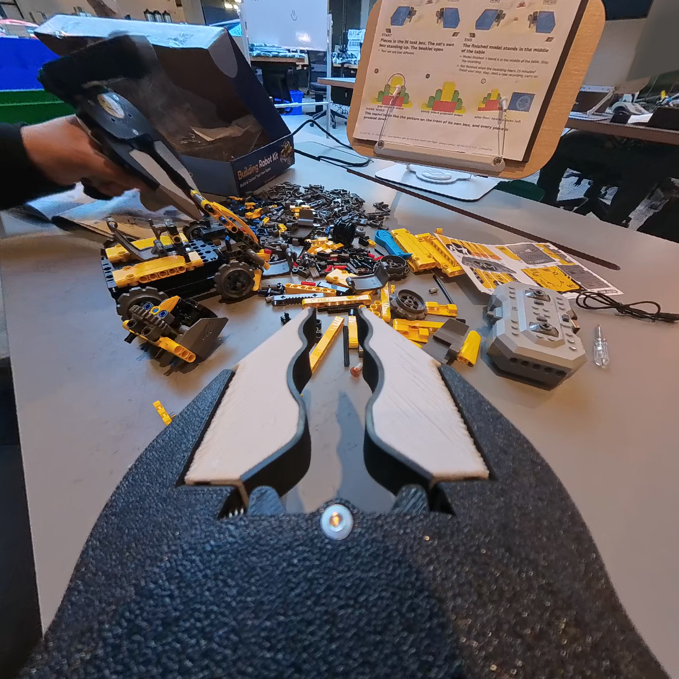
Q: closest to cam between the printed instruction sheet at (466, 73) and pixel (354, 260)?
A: pixel (354, 260)
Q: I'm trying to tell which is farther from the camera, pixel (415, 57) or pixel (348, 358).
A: pixel (415, 57)
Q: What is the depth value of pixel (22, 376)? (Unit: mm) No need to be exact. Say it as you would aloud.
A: two hundred eighteen millimetres
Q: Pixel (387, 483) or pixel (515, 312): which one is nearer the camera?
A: pixel (387, 483)
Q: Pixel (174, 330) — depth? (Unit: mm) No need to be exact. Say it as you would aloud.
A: two hundred twenty-two millimetres
